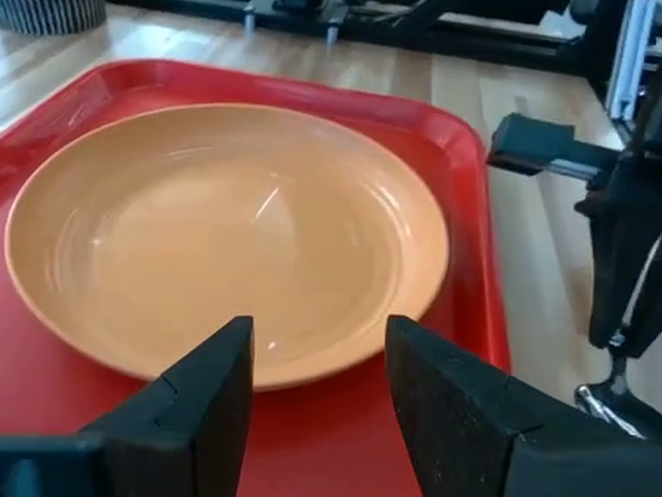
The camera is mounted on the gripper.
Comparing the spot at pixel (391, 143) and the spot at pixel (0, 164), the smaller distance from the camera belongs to the spot at pixel (0, 164).
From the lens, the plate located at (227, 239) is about thirty-one centimetres away.
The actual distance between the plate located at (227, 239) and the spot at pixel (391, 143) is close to nineteen centimetres.
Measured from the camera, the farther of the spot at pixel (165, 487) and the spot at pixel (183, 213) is the spot at pixel (183, 213).
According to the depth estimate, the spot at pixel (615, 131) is fifty-two centimetres from the camera.
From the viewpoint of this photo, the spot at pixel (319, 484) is twenty-one centimetres away.
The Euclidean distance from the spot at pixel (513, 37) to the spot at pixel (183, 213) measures fifty-two centimetres.
